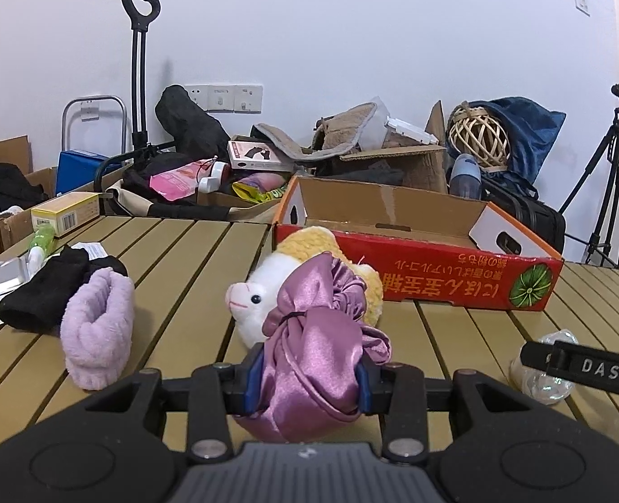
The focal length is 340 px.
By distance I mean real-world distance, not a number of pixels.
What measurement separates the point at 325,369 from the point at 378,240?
0.695 feet

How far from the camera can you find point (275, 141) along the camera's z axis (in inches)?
26.68

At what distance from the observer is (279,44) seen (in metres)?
0.89

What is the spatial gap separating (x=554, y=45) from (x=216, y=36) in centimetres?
119.1

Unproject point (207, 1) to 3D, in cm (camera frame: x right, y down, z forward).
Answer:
(-32.2, -80.5, 82.3)

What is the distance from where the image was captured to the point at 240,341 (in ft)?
0.87

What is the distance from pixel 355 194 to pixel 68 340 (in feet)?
1.46

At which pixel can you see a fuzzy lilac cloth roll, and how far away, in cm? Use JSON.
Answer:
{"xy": [97, 326], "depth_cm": 18.1}

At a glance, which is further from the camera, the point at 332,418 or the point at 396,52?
the point at 396,52

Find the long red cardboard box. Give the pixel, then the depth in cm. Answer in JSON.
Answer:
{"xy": [420, 272], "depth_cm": 32.0}

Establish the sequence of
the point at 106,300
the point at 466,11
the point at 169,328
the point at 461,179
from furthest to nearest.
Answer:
the point at 466,11 > the point at 461,179 > the point at 169,328 > the point at 106,300

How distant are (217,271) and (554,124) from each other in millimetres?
1001

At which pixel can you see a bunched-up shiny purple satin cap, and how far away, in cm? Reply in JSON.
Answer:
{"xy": [314, 363], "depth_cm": 11.5}

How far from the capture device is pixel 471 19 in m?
0.82

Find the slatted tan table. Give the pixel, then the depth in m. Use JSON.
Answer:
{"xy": [176, 254], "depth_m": 0.401}

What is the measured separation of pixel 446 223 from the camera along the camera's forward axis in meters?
0.53

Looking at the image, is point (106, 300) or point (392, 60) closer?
point (106, 300)

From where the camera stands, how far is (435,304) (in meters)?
0.34

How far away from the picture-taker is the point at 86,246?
1.290ft

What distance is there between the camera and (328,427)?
0.347 ft

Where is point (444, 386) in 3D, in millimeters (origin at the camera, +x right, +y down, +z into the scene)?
(41, 41, 91)
